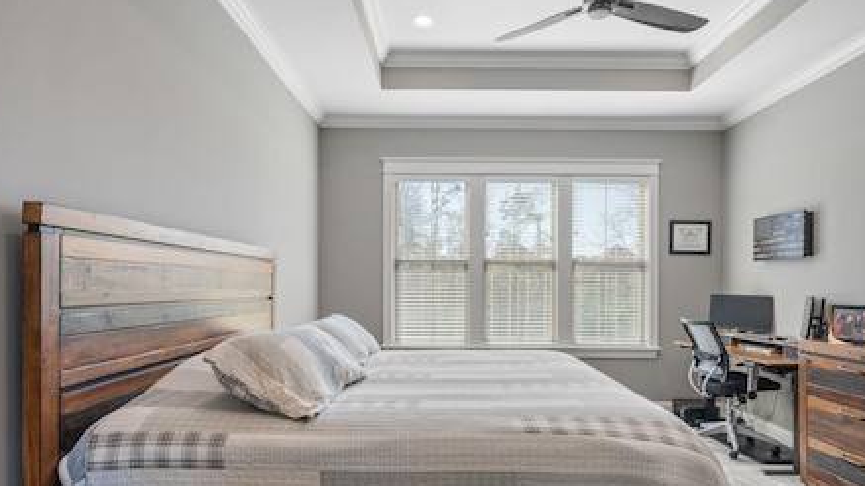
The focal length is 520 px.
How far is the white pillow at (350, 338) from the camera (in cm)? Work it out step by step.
Endpoints: (327, 315), (375, 355)
Actual span ≈ 34.8 cm
Span in pixels = √((375 - 327)² + (355 - 315)²) = 62 px
Distance from the camera = focal length × actual span / span in pixels = 520 × 34.8 / 62 = 291.9 cm
